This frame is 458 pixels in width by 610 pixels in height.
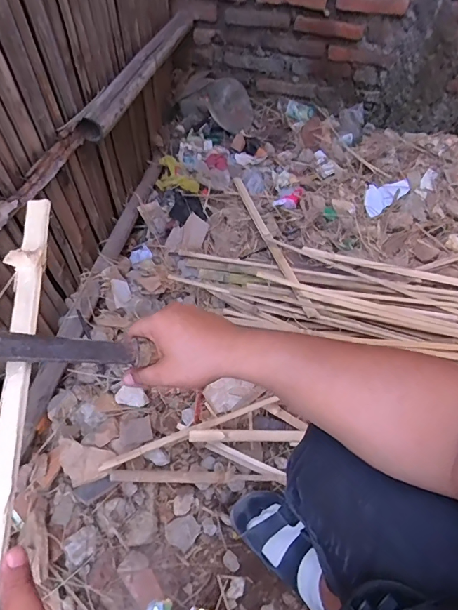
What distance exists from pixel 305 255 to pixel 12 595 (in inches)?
34.36

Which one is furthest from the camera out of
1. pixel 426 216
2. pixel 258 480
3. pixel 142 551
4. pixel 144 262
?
pixel 426 216

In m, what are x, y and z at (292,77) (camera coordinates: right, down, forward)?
(0.215, -0.770, 1.399)

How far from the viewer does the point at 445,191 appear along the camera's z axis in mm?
1218

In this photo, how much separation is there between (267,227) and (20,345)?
866 mm

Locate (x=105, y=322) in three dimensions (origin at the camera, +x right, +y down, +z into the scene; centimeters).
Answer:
(-27.8, 4.0, 91.0)

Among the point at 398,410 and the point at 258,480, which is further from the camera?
the point at 258,480

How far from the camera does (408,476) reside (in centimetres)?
35.3

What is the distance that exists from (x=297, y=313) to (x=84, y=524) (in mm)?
583

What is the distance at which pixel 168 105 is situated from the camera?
1377 mm

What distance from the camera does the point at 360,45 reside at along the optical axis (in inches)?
51.41

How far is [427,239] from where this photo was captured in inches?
43.54

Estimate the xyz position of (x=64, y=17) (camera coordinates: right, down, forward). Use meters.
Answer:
(-0.313, -0.545, 0.782)

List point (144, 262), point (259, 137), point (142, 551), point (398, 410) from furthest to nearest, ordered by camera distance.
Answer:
1. point (259, 137)
2. point (144, 262)
3. point (142, 551)
4. point (398, 410)

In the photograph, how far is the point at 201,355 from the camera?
0.383m

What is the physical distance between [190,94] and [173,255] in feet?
2.225

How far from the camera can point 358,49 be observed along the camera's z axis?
1.312 metres

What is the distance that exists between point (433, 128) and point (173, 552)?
1.480 m

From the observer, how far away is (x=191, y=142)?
132.2 cm

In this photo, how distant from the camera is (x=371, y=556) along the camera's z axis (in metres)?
0.374

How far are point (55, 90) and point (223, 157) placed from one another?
59.2 centimetres

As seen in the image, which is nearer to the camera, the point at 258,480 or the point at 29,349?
the point at 29,349

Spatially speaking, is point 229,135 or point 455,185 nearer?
point 455,185
